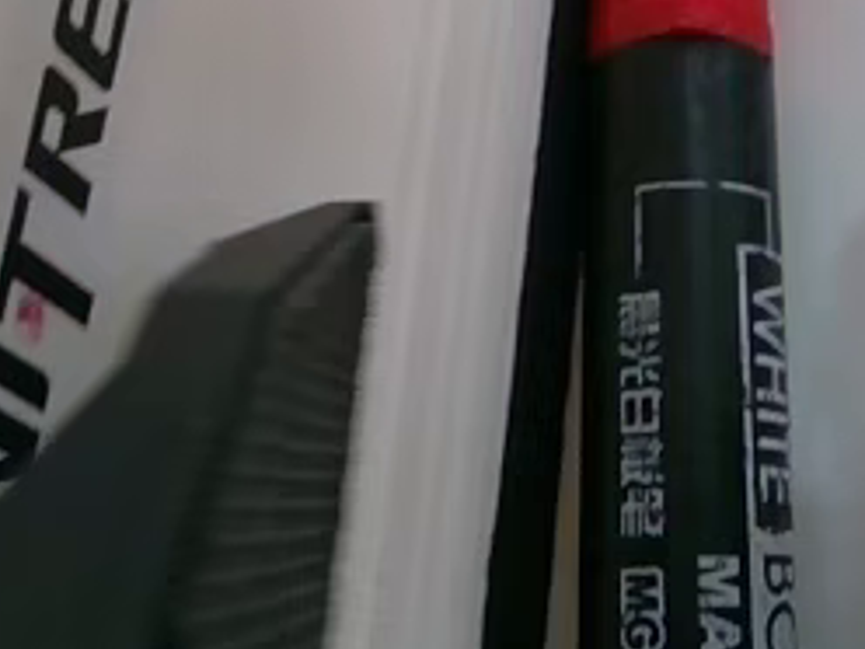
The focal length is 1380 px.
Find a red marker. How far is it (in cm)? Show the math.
Location: (681, 458)
Opposite edges: (584, 371), (786, 371)
Span in pixels = 786 − 584 = 202 px
Physical span ≈ 1.8 cm
Depth = focal length × physical span ÷ span in pixels = 1380 × 1.8 ÷ 202 = 12.3 cm
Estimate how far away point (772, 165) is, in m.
0.135
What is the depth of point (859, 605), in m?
0.123
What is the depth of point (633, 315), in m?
0.126
